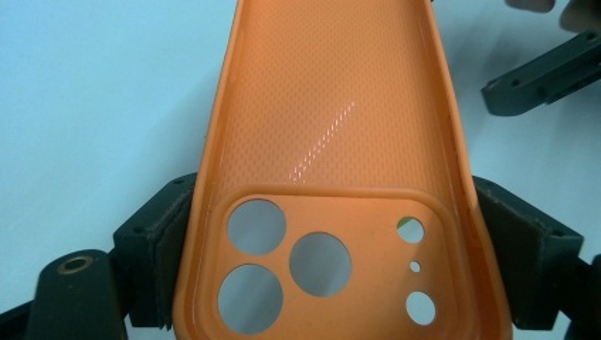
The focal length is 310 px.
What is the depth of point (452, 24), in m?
0.237
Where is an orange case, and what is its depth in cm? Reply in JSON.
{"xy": [335, 138], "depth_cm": 9.5}
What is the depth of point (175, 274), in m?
0.070
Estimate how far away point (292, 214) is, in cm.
8.2
